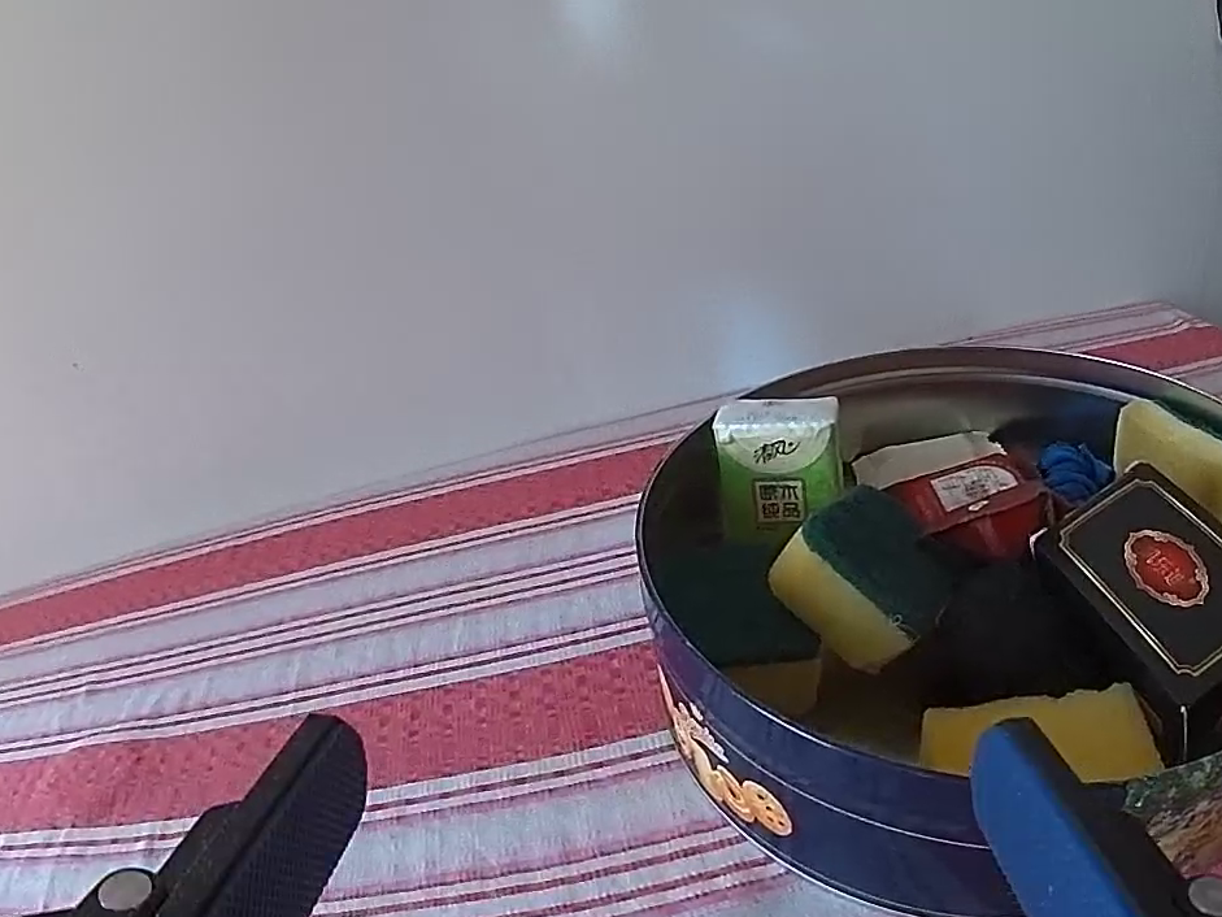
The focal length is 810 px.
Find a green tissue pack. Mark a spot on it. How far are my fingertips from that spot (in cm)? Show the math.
Where the fingertips would meet: pixel (659, 706), depth ~ 13.1 cm
Green tissue pack: pixel (778, 469), depth ~ 30.8 cm
Forward = object depth - fingertip depth = 30.8 - 13.1 = 17.7 cm
Right of the fingertips ~ 4.6 cm
Down from the fingertips ~ -4.5 cm
Distance = sqrt(forward**2 + right**2 + down**2) = sqrt(17.7**2 + 4.6**2 + (-4.5)**2) = 18.8 cm
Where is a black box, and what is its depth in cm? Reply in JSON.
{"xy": [1172, 599], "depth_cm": 21.1}
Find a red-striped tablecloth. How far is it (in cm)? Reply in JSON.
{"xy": [451, 748], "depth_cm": 28.7}
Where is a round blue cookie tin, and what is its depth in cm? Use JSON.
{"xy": [840, 807], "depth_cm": 18.8}
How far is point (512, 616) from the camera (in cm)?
35.3
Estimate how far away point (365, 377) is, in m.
0.460
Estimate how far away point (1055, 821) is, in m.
0.083
